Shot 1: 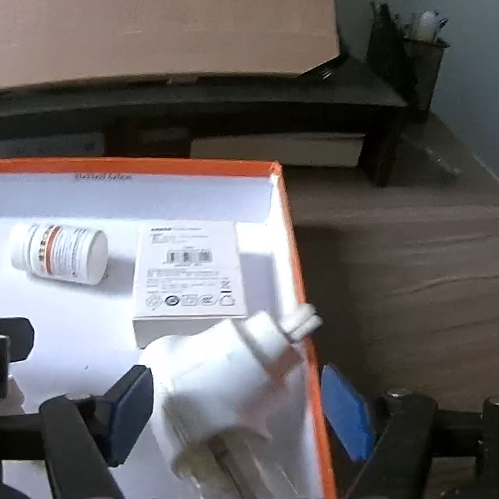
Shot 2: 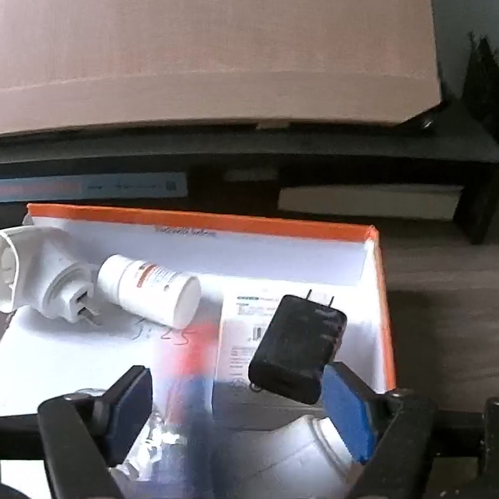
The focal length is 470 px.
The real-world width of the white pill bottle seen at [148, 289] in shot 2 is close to 3 cm.
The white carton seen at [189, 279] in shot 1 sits 24 cm from the camera.
